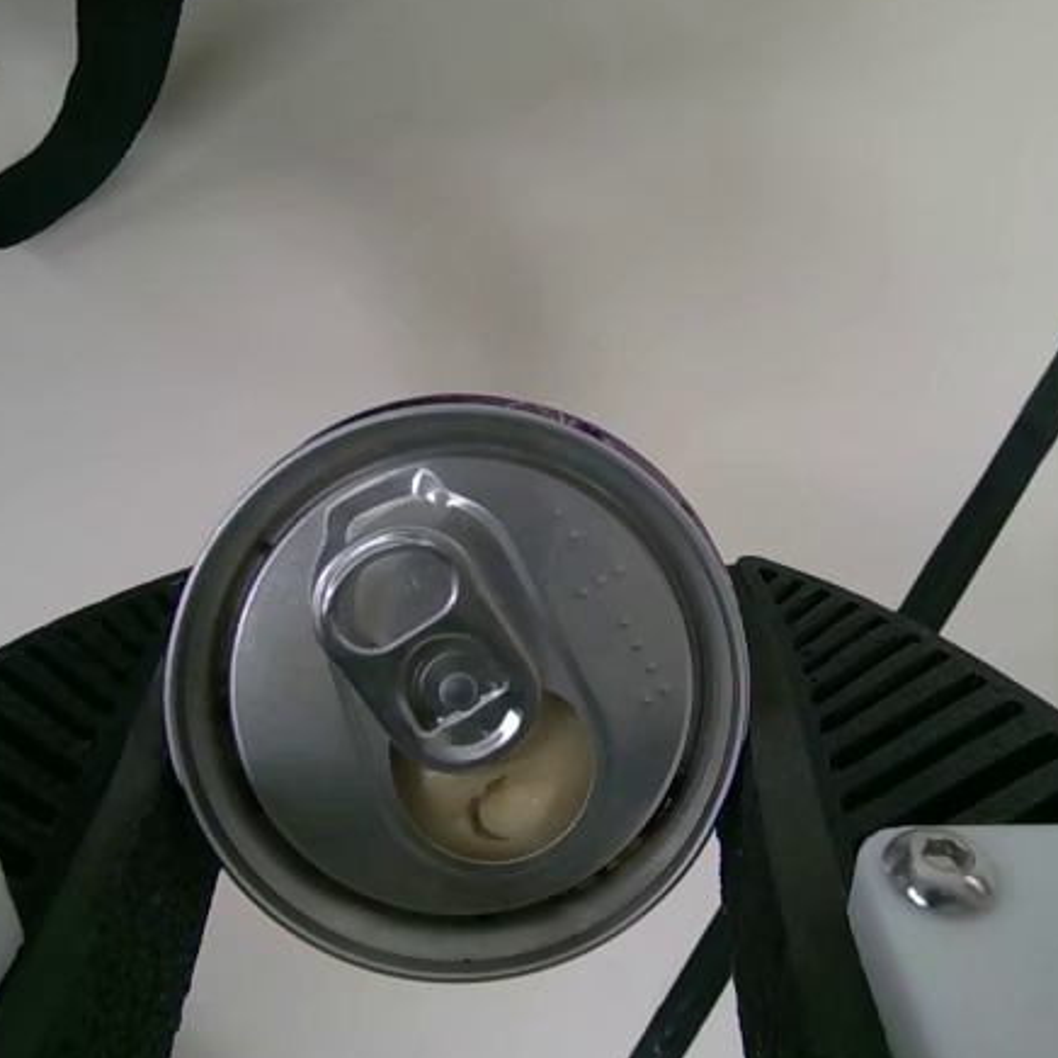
Width across the can at column 459, row 653, please. Answer: 5.5 cm
Give the depth of the can at column 459, row 653 relative to the camera. Answer: 8.6 cm
